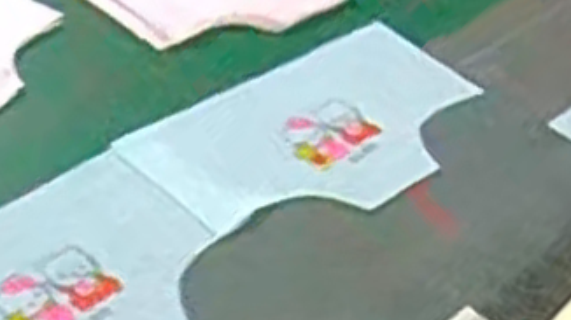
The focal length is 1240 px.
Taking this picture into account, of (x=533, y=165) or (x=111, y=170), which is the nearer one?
(x=111, y=170)

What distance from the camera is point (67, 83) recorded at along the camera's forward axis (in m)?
0.928

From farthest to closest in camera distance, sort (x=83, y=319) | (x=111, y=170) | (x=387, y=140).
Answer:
(x=387, y=140) > (x=111, y=170) > (x=83, y=319)

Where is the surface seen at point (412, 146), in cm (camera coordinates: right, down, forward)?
(9.3, -1.0, 92.2)

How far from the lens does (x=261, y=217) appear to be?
860mm

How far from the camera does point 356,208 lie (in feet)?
2.857

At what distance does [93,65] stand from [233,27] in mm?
140

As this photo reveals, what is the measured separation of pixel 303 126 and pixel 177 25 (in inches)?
5.83

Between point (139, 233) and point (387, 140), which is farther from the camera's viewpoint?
point (387, 140)

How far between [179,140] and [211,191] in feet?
0.148

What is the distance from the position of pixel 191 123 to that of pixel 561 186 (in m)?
0.295

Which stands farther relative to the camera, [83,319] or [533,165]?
[533,165]

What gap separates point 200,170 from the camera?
33.42 inches

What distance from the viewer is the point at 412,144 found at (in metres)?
0.925

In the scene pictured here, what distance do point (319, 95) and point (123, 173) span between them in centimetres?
18.3

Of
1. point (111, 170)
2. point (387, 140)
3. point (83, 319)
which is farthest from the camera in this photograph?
point (387, 140)

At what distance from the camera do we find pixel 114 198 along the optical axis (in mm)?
812

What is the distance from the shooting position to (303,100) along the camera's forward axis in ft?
3.063

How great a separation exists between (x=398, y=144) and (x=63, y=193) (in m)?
0.255

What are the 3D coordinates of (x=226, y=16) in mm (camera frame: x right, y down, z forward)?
(-49, -121, 1038)

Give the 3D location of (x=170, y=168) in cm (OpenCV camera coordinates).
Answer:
(-7.8, 0.6, 84.1)

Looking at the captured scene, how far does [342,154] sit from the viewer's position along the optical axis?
90.5 centimetres

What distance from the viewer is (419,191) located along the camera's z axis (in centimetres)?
87.5
